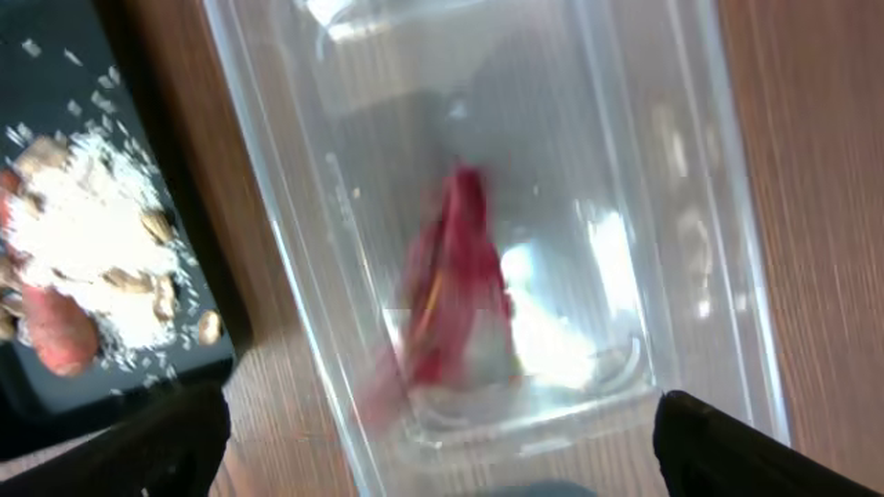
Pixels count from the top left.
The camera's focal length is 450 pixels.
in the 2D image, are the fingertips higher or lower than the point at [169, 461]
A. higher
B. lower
A
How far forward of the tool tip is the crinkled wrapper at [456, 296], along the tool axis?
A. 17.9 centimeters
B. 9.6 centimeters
A
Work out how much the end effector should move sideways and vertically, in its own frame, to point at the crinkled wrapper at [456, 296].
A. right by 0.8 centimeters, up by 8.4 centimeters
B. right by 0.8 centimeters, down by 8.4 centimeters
B
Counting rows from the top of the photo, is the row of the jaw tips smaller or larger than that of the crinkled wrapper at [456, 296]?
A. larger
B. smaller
A
